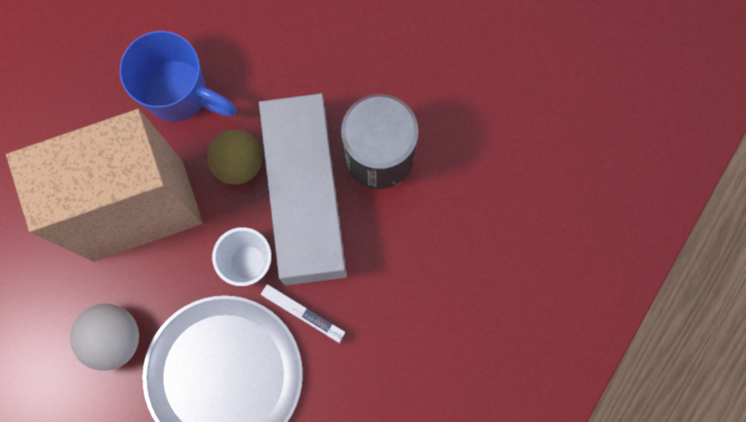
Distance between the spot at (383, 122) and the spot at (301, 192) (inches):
4.3 in
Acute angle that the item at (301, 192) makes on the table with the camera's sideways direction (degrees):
83 degrees
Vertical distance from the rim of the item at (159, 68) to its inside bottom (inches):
2.9 in
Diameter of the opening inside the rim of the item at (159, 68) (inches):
3.0 in
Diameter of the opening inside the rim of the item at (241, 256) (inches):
2.1 in
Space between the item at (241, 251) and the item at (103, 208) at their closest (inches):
1.4 in
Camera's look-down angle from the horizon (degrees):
80 degrees
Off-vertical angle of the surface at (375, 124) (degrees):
90 degrees
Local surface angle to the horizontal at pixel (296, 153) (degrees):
0 degrees
